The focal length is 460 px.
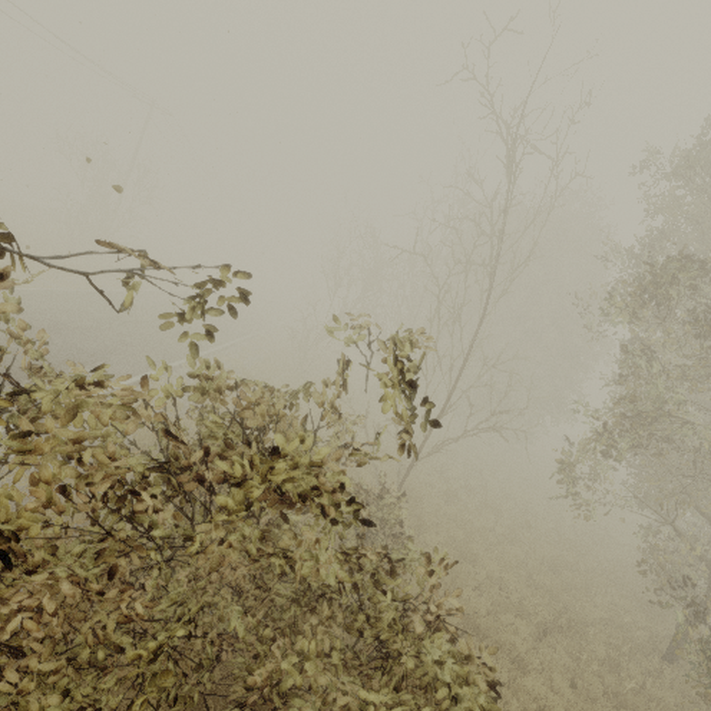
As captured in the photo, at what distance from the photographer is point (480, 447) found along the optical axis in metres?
27.3

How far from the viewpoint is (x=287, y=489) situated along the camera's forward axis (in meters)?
3.36

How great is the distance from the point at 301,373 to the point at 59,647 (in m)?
22.7

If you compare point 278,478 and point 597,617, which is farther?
point 597,617

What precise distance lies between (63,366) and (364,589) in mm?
12944

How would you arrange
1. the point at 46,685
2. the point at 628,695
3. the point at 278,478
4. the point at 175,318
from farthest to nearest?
the point at 175,318 > the point at 628,695 > the point at 46,685 > the point at 278,478

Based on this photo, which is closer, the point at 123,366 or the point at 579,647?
the point at 579,647

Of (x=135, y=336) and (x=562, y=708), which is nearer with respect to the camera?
(x=562, y=708)

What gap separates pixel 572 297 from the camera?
25.3 metres

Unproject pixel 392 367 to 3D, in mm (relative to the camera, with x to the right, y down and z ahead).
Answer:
(246, 86, 2960)

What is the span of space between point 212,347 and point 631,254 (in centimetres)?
1943

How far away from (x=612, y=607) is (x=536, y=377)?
1629cm

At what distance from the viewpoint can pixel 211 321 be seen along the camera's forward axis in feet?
99.7

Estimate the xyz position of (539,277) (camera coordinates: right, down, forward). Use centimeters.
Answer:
(1103, -460, 2670)

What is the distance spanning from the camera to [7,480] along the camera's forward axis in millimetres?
8988

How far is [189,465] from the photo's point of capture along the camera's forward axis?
3.46 m

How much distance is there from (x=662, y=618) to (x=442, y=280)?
2523 centimetres

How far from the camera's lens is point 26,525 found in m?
2.93

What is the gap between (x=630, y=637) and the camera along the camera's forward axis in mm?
12059

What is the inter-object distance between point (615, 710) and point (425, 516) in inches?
276

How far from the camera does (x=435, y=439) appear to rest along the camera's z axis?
2460 centimetres

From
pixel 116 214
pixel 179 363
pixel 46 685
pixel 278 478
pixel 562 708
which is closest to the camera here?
pixel 278 478

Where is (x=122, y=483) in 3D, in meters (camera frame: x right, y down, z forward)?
(-1.59, 0.89, 3.27)
